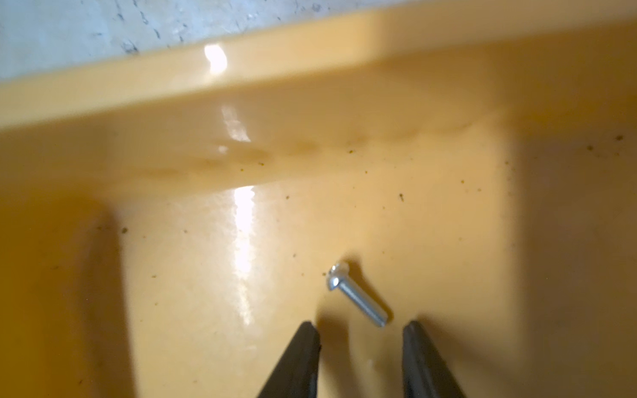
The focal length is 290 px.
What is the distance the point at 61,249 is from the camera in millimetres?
109

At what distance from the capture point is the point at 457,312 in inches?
3.73

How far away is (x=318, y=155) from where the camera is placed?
0.095 meters

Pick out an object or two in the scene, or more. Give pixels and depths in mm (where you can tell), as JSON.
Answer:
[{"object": "yellow storage box", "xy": [328, 44]}, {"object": "small silver round-headed screw", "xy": [357, 299], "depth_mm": 97}]

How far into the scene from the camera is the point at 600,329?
0.289ft

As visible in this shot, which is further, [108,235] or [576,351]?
[108,235]

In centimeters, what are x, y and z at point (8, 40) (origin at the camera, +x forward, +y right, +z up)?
(11.3, -11.4, 5.5)

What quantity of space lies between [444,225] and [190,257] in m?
0.089

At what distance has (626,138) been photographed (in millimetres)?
80

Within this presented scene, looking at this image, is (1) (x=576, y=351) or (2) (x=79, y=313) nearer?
(1) (x=576, y=351)

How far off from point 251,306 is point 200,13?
0.320 feet

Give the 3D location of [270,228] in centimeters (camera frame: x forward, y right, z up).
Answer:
(10.2, -1.6, -0.9)

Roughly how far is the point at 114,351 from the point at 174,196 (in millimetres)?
60

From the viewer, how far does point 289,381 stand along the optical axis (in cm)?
7.7

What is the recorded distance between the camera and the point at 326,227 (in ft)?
0.323

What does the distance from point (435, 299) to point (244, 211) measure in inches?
2.77

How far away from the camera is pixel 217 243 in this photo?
0.346 ft
